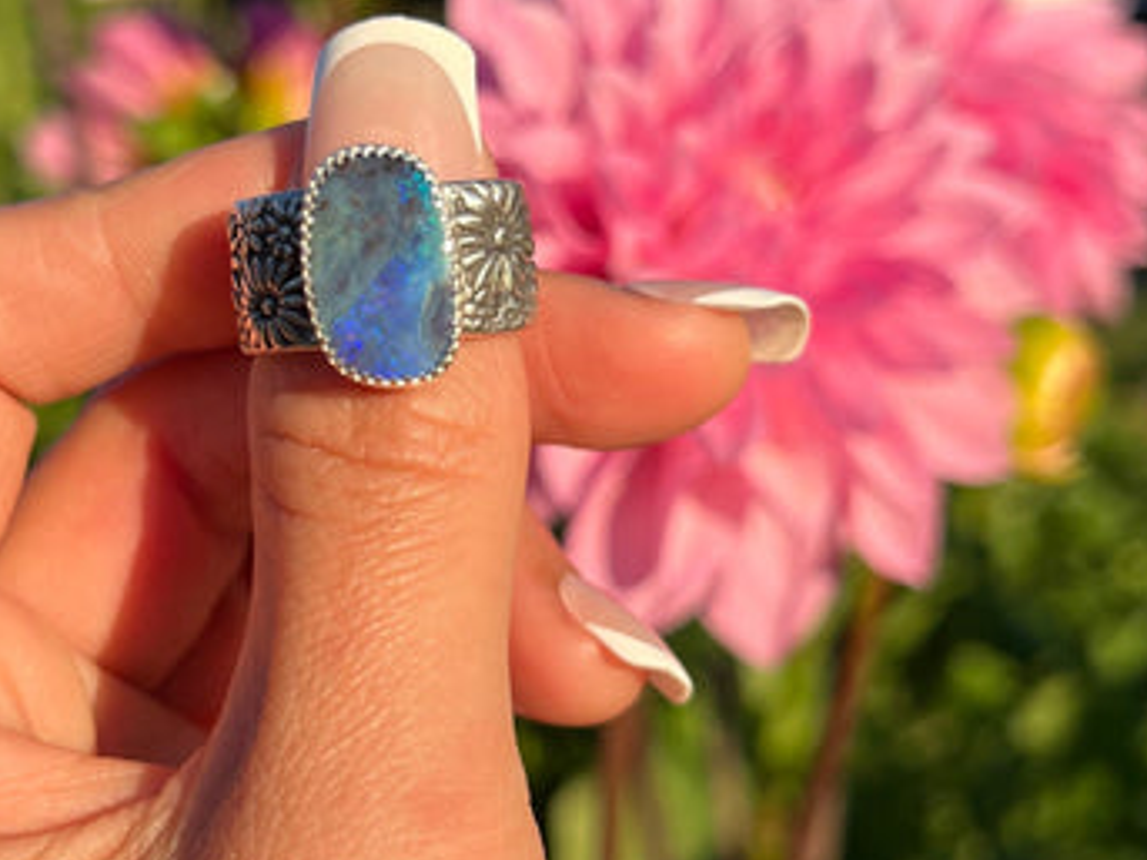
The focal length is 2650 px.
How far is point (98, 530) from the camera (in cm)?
25.8
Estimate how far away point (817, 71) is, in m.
0.28
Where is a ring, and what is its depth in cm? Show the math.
Pixel: (382, 266)
Opposite edges: (232, 276), (533, 255)
Apparent size = √((533 − 232)² + (276 − 255)²) = 302 px
Real size ≈ 2.3 cm
Depth = focal length × real size ÷ apparent size = 2650 × 2.3 ÷ 302 = 20.2 cm
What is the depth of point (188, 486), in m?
0.26
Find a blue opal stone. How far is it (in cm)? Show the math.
Pixel: (379, 266)
Opposite edges: (359, 148), (399, 383)
Apparent size = √((399 − 359)² + (383 − 148)²) = 238 px
Real size ≈ 1.8 cm
Depth = focal length × real size ÷ apparent size = 2650 × 1.8 ÷ 238 = 20.0 cm
